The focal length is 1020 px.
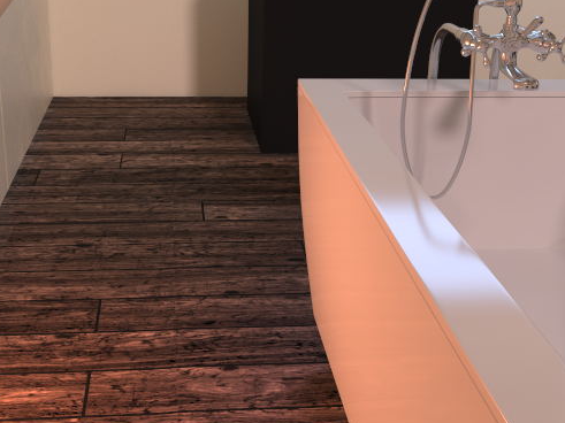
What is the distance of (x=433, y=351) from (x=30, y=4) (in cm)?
359

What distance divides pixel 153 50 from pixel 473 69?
3.22 m

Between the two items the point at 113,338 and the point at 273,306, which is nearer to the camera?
the point at 113,338

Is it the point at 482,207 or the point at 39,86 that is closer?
the point at 482,207

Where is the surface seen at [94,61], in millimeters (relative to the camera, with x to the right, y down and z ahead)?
(-941, -755, 5146)

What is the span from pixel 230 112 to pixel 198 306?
7.53 ft

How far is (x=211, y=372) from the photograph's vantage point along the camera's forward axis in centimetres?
242

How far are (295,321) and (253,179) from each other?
1.27 meters

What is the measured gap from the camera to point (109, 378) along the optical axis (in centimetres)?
239

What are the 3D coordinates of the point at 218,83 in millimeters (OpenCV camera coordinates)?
(-330, -660, 5249)

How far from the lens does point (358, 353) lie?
176cm

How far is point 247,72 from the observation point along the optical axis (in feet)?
16.1

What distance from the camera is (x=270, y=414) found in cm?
225

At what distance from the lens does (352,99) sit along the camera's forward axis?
233 centimetres

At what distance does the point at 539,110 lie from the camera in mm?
2388

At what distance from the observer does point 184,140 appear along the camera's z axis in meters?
4.42

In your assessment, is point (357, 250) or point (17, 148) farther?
point (17, 148)

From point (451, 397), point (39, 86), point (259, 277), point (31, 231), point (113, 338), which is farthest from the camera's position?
point (39, 86)

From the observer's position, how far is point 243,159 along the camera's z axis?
13.7ft

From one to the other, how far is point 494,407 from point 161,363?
1567 millimetres

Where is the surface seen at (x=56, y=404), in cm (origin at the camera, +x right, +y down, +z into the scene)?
(-50, 43, 227)

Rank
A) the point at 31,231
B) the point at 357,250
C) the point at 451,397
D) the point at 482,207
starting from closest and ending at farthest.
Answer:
the point at 451,397 < the point at 357,250 < the point at 482,207 < the point at 31,231

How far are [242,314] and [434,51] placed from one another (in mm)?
861
